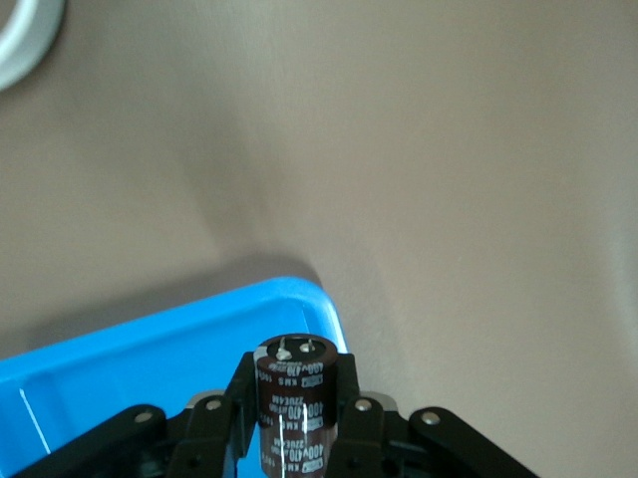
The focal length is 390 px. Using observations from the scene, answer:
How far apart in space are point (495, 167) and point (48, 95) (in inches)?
12.63

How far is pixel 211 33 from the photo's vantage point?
0.856 ft

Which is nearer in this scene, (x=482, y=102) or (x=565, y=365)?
(x=482, y=102)

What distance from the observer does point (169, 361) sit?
11.33 inches

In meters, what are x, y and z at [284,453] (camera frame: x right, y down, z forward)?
(-0.013, 0.072, 0.132)

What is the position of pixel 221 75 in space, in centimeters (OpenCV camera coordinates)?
(-6.9, -11.6, 26.5)

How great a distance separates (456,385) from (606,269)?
0.16 metres

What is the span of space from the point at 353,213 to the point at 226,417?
0.20 m

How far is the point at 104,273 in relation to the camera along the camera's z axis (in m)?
0.28

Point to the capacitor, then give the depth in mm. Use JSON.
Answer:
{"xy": [294, 408], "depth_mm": 129}

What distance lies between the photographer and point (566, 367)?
32.6cm

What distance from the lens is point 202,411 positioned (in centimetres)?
11.4

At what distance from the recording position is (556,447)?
33.7 cm

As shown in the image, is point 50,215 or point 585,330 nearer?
point 50,215

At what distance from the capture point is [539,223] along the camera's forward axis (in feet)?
1.00

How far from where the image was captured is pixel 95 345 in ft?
0.82

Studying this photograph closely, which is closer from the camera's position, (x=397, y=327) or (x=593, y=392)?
(x=397, y=327)

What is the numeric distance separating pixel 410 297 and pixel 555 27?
22.8cm
